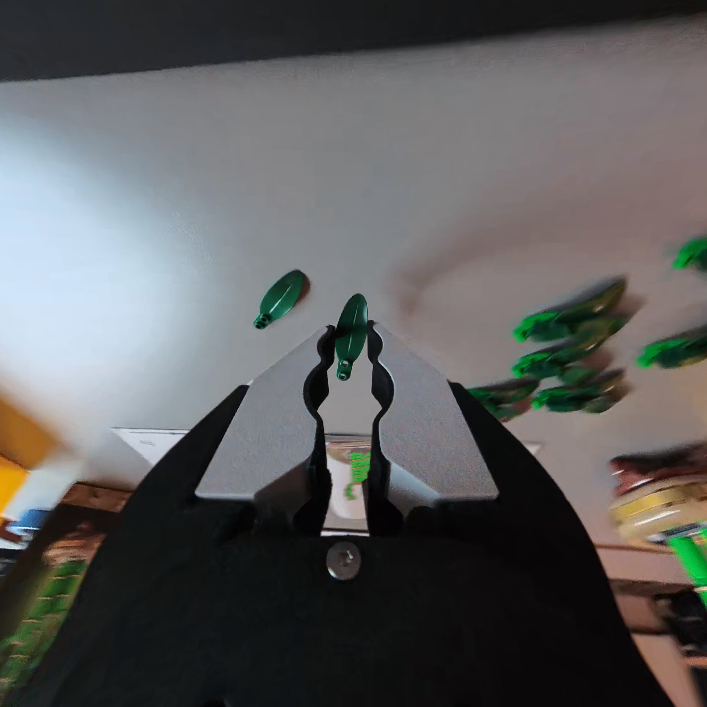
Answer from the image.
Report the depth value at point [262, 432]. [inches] 3.1 in
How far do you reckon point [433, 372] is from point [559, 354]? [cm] 11.5 cm
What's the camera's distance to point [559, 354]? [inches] 6.7 in
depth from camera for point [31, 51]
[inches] 3.7 in
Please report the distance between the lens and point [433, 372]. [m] 0.100 m
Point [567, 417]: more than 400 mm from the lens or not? Nope
